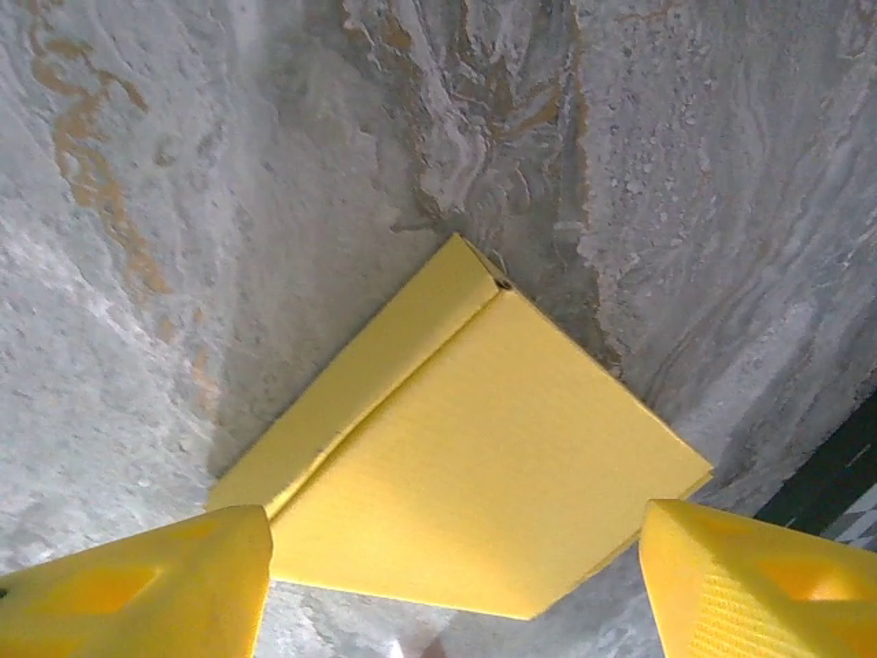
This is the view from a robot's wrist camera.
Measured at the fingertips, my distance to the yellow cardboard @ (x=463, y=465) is 9.9 centimeters.
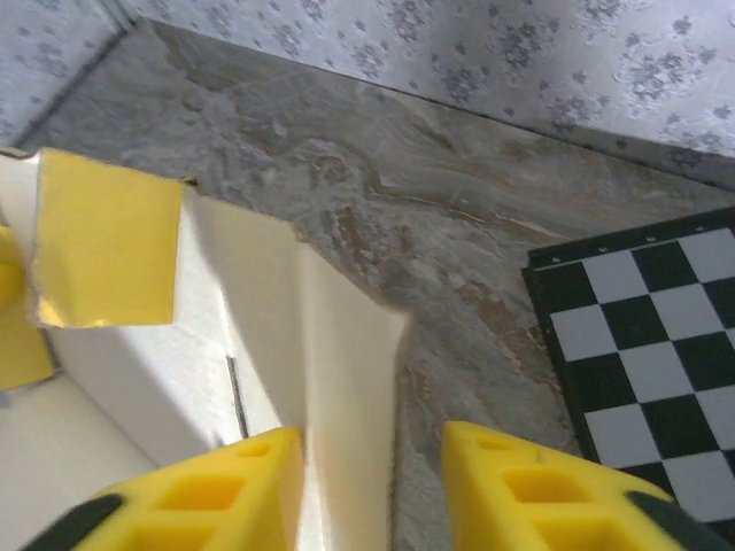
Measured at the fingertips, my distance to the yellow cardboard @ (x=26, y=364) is 23.7 centimeters.
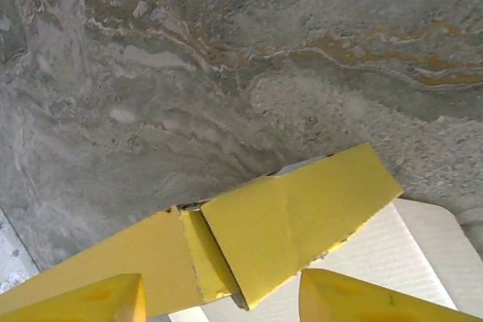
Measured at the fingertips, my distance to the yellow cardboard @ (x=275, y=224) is 3.9 centimeters.
